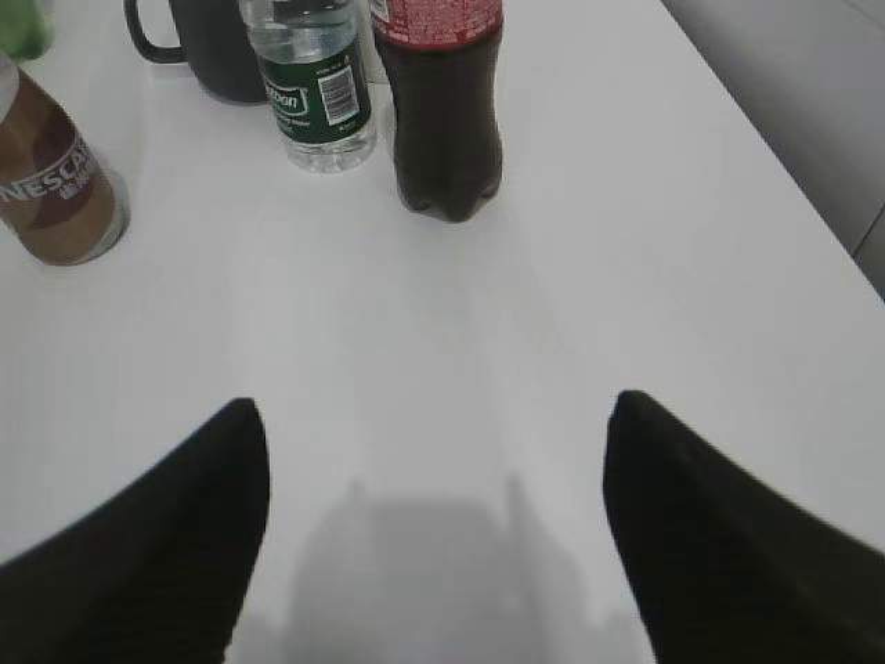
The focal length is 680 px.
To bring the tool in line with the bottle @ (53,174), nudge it left.
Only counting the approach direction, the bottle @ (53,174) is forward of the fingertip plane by 223 mm.
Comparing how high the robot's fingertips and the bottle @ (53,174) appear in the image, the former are lower.
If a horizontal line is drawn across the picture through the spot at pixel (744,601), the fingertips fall above it.
